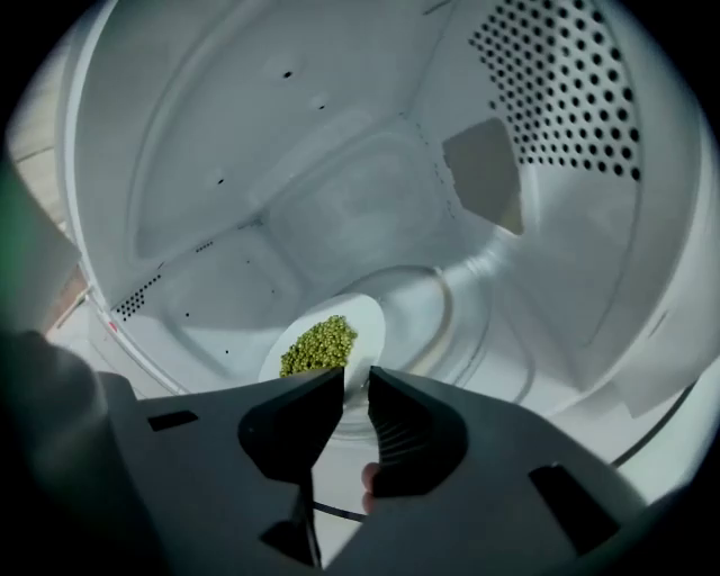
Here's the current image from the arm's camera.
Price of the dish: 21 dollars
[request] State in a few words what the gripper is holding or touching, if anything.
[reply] The white dish's edge
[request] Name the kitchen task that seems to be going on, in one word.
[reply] Heating
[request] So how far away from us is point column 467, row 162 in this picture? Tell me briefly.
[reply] About 0.118 metres from the camera.
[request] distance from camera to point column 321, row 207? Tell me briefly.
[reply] Estimated at 0.267 metres.
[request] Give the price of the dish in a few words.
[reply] 21 dollars
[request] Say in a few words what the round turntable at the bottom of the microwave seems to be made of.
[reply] Clear glass
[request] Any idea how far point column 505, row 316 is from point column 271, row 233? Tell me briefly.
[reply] About 0.372 metres apart.
